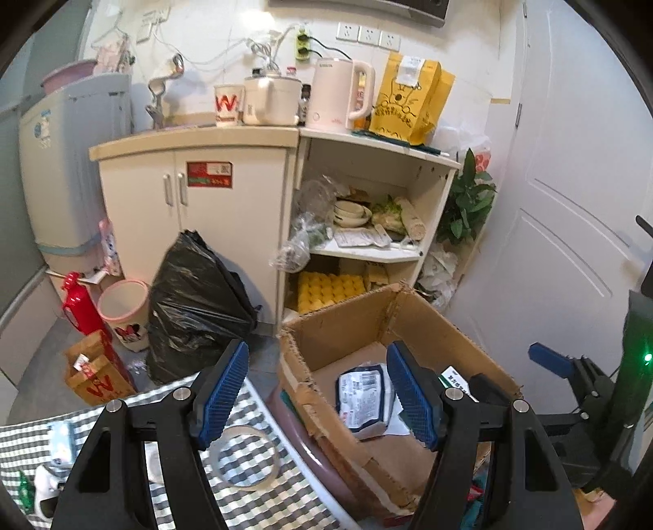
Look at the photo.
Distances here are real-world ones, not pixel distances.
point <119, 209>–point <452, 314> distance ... 1511mm.
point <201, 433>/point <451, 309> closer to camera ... Point <201, 433>.
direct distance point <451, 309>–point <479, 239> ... 383mm.
